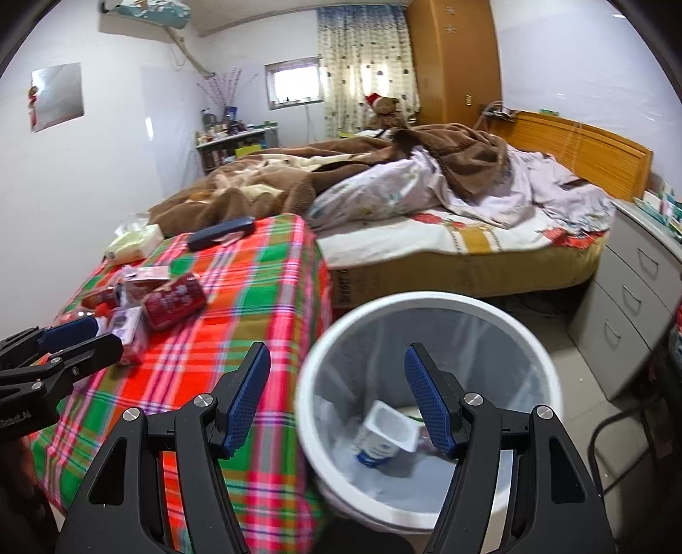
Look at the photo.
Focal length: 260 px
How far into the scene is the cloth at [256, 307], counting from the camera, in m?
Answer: The cloth at [256, 307] is at a depth of 0.307 m.
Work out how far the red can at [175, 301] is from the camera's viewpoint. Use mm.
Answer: Looking through the camera, the red can at [175, 301] is about 279 mm away.
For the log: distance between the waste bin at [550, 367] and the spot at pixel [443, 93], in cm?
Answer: The real-world distance between the waste bin at [550, 367] and the spot at pixel [443, 93] is approximately 206.4 cm.
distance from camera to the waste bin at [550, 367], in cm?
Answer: The camera sees the waste bin at [550, 367] at a depth of 17.5 cm.
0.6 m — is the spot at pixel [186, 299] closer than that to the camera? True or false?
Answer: True
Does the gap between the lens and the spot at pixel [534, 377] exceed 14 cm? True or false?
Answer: True
